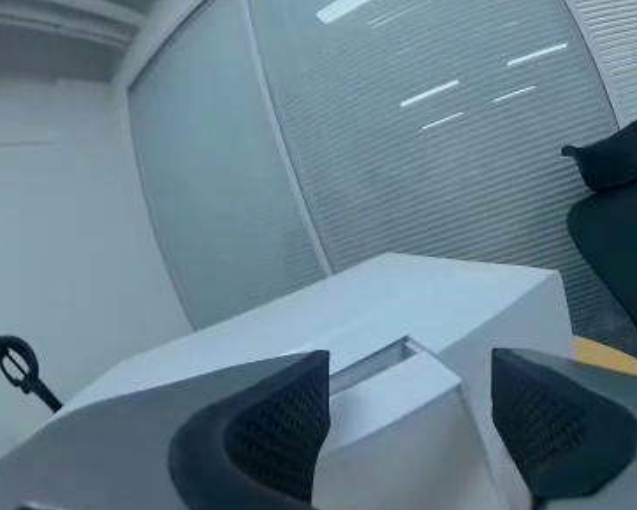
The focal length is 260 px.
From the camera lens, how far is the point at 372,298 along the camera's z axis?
0.21 m

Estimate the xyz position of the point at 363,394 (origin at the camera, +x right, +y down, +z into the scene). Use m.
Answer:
(0.018, 0.068, 0.123)

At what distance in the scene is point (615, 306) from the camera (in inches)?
19.52

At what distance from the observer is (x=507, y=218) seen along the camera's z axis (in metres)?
0.63

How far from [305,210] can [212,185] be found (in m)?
0.50

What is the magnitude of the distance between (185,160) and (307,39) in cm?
78.8

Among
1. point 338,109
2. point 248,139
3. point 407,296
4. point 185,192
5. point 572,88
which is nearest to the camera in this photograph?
point 407,296

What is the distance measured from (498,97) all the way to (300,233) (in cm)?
80.4

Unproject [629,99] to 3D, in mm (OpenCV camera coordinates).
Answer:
(830, -437, 325)

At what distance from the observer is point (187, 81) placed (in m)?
1.15

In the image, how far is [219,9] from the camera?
0.98 metres

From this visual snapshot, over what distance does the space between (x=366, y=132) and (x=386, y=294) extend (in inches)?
28.30

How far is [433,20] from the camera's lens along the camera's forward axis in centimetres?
57.5

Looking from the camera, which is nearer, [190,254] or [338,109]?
[338,109]

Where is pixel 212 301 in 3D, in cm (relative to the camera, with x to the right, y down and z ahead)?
(-53.6, 23.4, 139.5)

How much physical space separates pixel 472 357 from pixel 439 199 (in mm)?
716

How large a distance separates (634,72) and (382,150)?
84.3cm

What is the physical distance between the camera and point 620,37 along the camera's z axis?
0.905 ft

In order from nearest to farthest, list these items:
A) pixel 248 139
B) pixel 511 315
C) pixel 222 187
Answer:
pixel 511 315 < pixel 248 139 < pixel 222 187

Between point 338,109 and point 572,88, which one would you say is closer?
point 572,88

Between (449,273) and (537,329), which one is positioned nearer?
(537,329)

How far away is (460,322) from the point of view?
11.5 centimetres

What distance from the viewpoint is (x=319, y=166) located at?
35.56 inches
